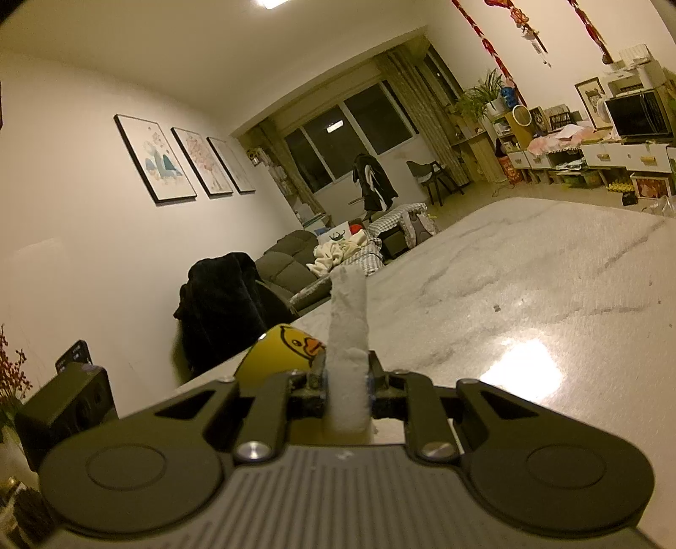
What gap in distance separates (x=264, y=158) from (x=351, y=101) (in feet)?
5.389

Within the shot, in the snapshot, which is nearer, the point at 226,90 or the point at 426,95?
the point at 226,90

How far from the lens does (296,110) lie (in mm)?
4102

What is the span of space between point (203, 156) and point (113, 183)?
3.991ft

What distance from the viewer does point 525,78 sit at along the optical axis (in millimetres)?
2067

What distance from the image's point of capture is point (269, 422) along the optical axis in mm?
64

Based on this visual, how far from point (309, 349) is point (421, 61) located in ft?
16.370

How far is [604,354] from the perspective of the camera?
5.31 inches

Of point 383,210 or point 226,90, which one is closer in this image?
point 226,90

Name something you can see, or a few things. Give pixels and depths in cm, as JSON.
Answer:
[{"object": "bowl", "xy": [279, 355], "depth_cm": 16.8}, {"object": "sponge", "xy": [349, 351], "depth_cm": 10.4}]

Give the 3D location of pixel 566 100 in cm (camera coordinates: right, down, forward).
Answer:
(175.7, -146.7, 177.0)

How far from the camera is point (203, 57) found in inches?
74.36

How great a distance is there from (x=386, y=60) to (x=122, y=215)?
14.050 feet

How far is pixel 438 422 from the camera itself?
0.064 m

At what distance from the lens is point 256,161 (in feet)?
11.544

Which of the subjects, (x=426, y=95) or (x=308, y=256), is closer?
(x=308, y=256)

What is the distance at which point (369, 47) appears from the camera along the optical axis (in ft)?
9.648

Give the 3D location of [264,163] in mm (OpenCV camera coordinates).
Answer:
(-1049, -1471, 3640)
